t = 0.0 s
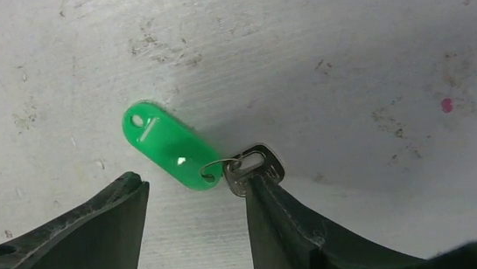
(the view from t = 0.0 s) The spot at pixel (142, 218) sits 143 millimetres from the camera.
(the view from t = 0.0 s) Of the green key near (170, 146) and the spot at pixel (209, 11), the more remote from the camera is the green key near (170, 146).
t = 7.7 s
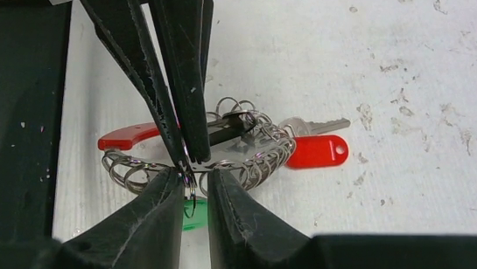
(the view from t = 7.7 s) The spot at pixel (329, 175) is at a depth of 273 millimetres.
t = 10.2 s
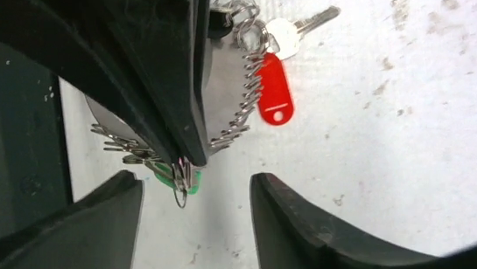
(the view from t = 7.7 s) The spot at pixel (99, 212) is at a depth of 246 millimetres.
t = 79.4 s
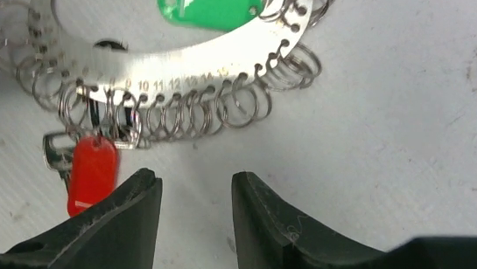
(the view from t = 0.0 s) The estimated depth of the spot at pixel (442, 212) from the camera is 158 millimetres.
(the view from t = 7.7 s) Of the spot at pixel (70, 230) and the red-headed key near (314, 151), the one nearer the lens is the spot at pixel (70, 230).
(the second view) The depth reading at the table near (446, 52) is 326 millimetres.
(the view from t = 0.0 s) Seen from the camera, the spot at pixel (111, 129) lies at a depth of 164 millimetres.
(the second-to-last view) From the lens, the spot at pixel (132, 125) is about 116 millimetres away.
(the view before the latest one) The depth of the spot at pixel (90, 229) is 85 millimetres.
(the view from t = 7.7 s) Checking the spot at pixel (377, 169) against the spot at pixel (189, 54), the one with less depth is the spot at pixel (189, 54).
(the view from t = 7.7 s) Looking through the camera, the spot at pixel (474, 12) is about 346 millimetres away.
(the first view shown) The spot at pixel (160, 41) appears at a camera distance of 145 millimetres.
